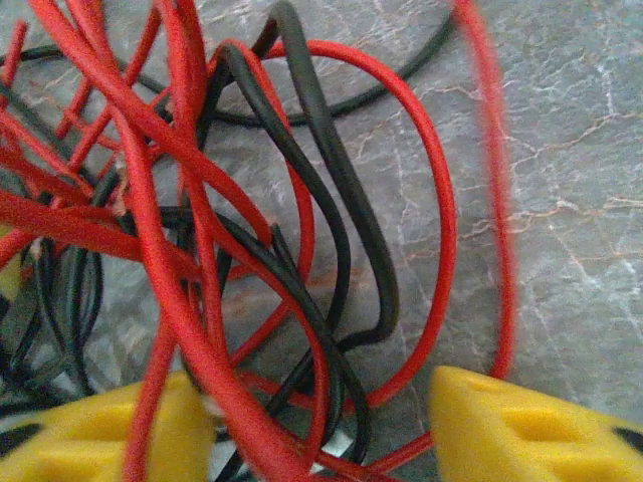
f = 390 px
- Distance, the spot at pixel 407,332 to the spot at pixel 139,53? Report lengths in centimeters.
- 11 cm
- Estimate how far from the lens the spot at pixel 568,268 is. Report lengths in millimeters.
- 89 mm
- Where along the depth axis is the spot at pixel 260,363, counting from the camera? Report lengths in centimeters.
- 11 cm
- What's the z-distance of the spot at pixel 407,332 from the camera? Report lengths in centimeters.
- 10 cm
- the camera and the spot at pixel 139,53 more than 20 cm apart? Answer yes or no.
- no
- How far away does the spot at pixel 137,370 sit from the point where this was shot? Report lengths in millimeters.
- 120 mm
